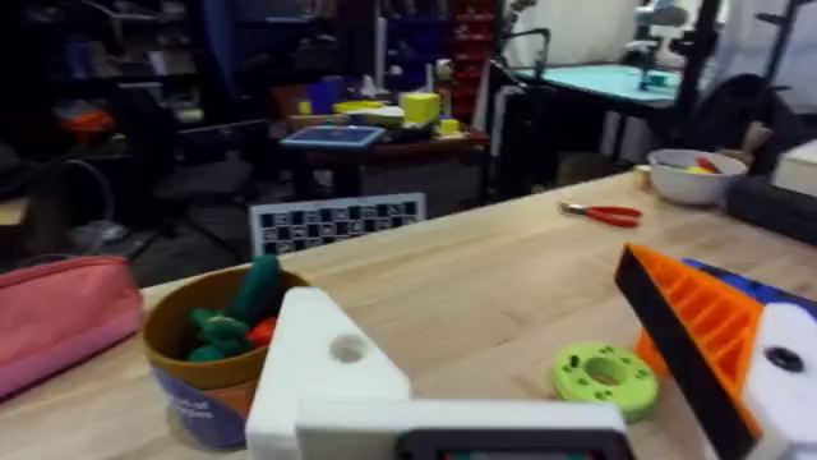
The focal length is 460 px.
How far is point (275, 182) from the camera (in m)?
3.681
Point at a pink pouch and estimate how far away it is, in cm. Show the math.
Pixel: (69, 299)
Opposite edges: (34, 267), (78, 361)
Apparent span = √((78 − 34)² + (361 − 267)²) = 104 px
True span ≈ 10.5 cm
Distance = focal length × true span ÷ apparent span = 460 × 10.5 ÷ 104 = 46.4 cm
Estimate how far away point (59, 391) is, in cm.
44.2
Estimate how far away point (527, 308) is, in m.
0.555
